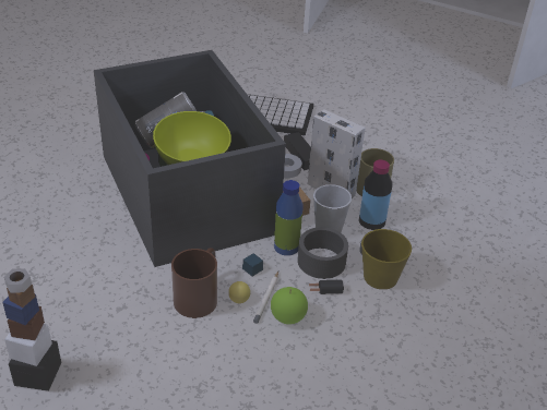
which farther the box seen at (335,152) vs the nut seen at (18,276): The box
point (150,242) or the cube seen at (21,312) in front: The cube seen at (21,312)
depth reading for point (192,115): 1.52 metres
